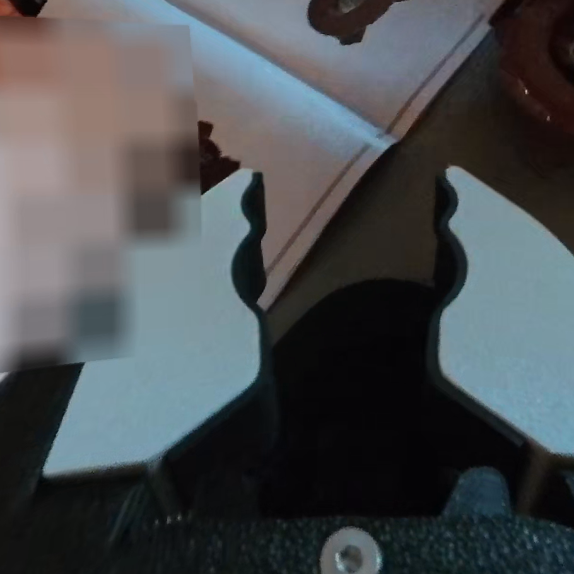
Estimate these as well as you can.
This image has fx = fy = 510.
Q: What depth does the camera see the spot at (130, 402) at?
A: approx. 77 mm
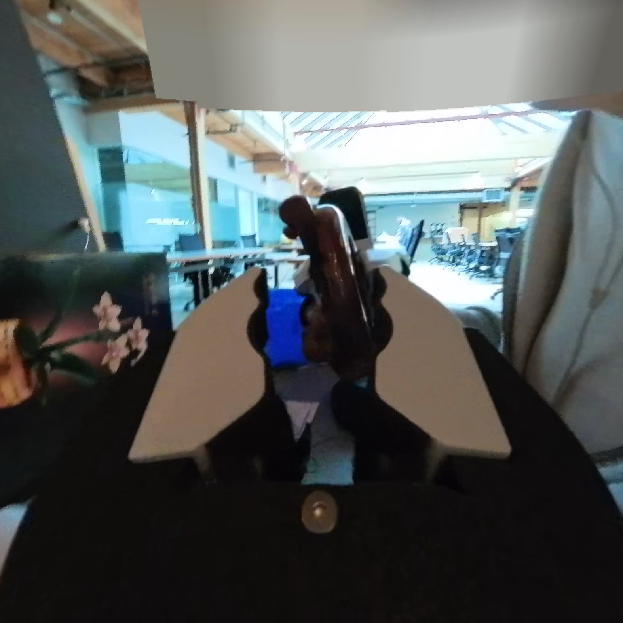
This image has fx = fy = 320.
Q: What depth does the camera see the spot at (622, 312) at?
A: approx. 165 mm
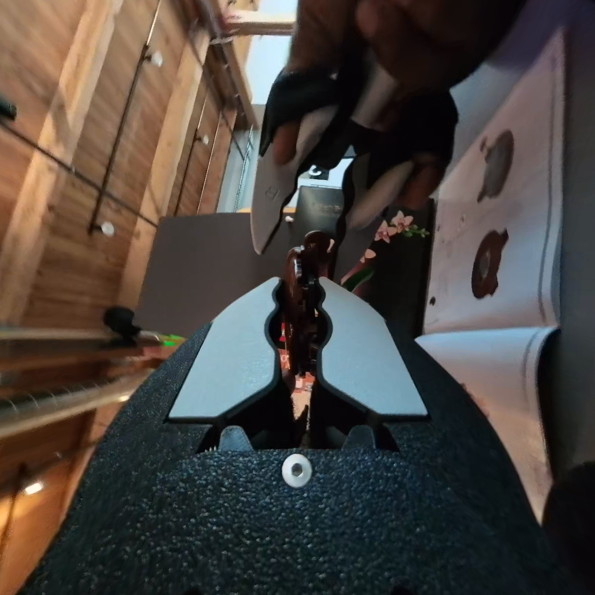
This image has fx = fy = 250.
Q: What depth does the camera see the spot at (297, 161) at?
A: approx. 141 mm
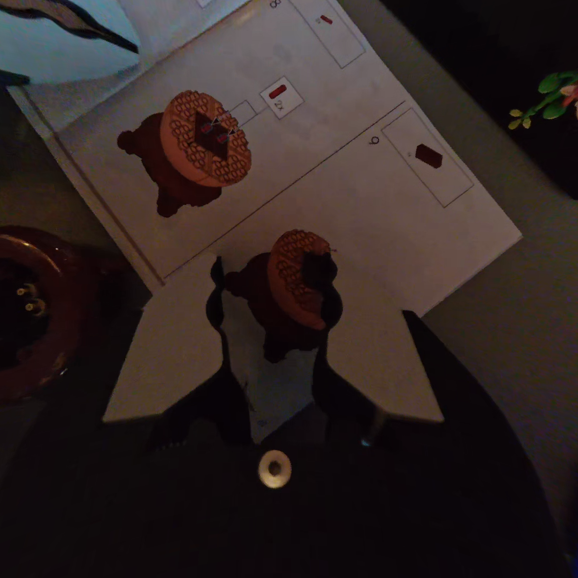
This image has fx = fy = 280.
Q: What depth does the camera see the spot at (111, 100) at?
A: approx. 143 mm
